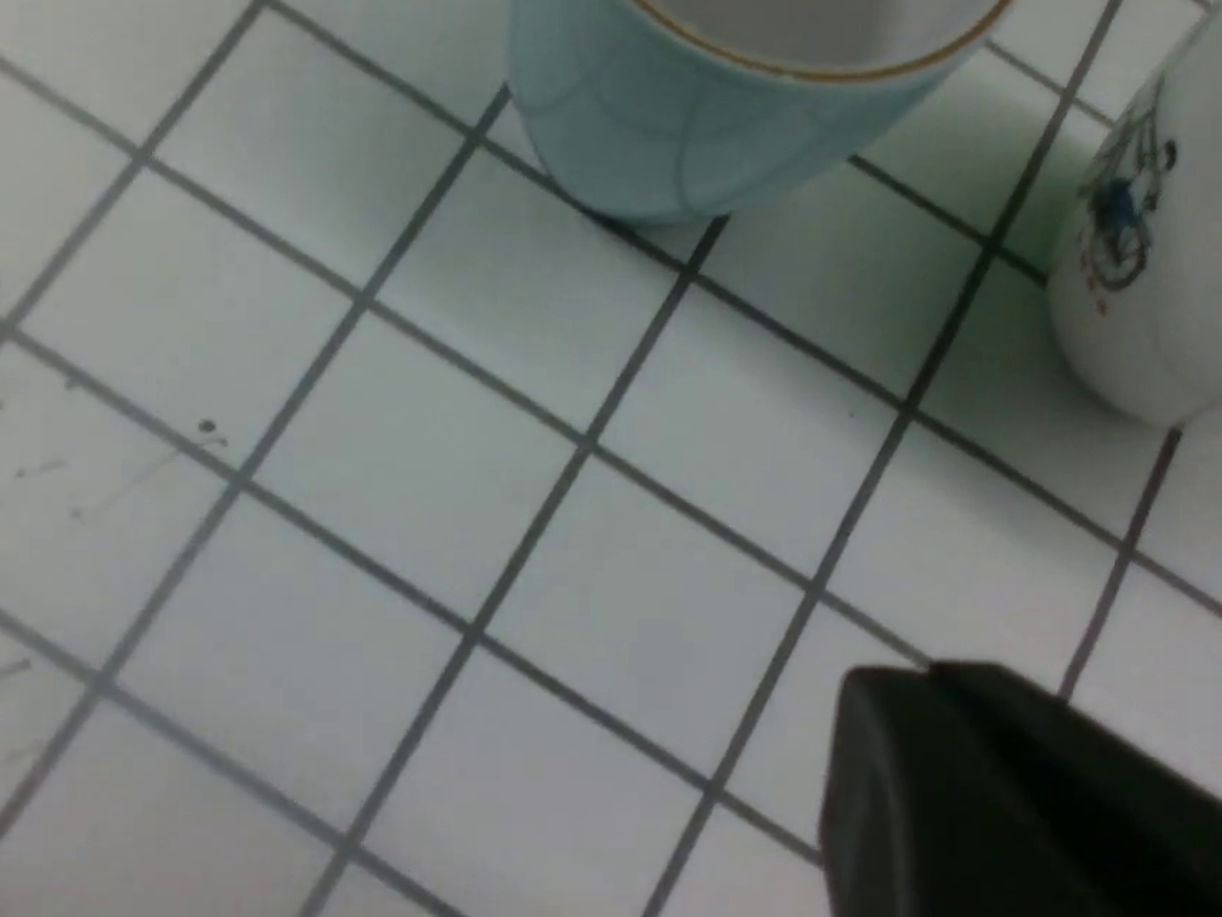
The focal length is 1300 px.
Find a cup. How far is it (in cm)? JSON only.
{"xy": [732, 58], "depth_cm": 17.3}
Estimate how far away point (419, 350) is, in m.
0.24
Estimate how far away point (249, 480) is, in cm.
22.4
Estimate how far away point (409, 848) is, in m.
0.21
